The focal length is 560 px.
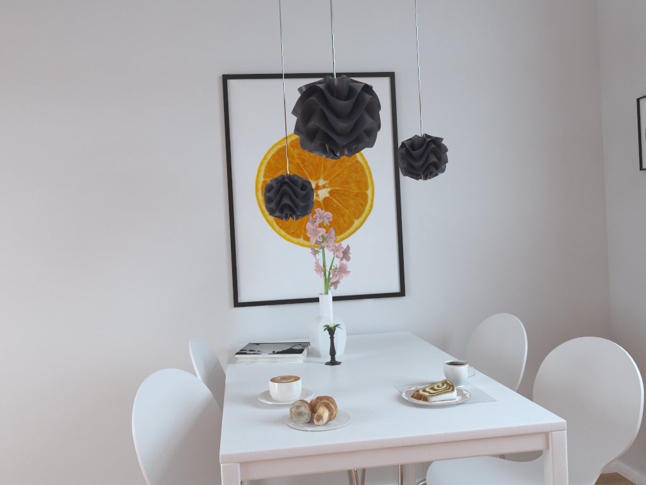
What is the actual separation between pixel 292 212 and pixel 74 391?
4.53ft

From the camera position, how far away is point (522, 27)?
2.71 metres

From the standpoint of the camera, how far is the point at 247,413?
5.01ft

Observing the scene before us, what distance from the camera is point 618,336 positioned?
8.93 ft

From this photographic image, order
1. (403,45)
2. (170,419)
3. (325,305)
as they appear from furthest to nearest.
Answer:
(403,45)
(325,305)
(170,419)

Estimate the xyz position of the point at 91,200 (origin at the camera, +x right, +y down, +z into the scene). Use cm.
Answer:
(-95, -16, 247)

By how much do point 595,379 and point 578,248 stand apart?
44.4 inches

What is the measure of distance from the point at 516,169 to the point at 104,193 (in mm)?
1930

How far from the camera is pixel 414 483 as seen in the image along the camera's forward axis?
8.48ft

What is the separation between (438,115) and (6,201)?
6.52ft

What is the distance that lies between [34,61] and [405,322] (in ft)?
6.68

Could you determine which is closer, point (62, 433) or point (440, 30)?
point (62, 433)

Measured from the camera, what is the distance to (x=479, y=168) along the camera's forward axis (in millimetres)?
2687

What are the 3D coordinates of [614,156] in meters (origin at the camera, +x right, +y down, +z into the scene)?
(1.48, -0.38, 2.69)

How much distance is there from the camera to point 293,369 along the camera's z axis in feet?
6.55

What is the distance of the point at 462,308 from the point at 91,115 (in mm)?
1924

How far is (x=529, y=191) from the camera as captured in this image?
2.72m

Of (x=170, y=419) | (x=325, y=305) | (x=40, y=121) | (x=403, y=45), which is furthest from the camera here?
(x=403, y=45)

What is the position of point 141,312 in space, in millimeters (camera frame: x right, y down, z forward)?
(-734, 342, 2495)

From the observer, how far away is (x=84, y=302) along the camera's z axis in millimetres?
2464

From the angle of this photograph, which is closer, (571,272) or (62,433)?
(62,433)

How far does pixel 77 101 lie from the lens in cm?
246

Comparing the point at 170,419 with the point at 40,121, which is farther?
the point at 40,121
